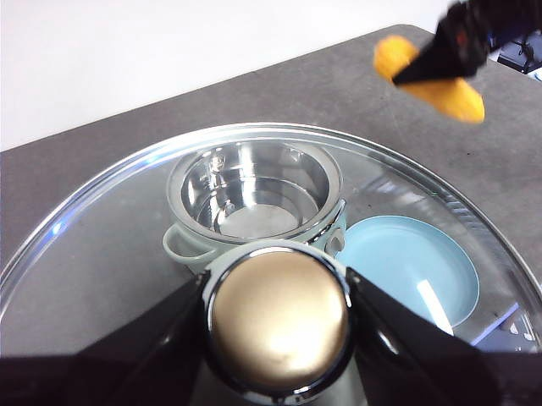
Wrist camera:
Input: ok so the lid at [110, 246] and the surface at [376, 101], which one is further away from the camera in this shot
Output: surface at [376, 101]
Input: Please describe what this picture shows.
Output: The picture shows a large transparent lid with a round brown knob held by a dark gripper above a dark grey surface, with a metal-lined pot and a light blue plate beneath it and an orange object held by another dark gripper in the upper right.
Input: Give an estimate of the distance between the lid at [110, 246] and the surface at [376, 101]. Use mm. Number only.
Output: 627
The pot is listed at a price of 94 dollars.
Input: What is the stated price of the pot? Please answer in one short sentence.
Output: The stated price of the pot is 94 dollars.
Input: How much distance lies between the surface at [162, 227] and the surface at [174, 214], point to point? Use mm. Number only.
Output: 175
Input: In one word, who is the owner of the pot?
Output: Unknown
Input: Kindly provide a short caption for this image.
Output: A gripper holds a clear lid above a pot and a plate.
Input: Depth to the surface at [145, 243], please. Use mm. Number only.
Output: 615
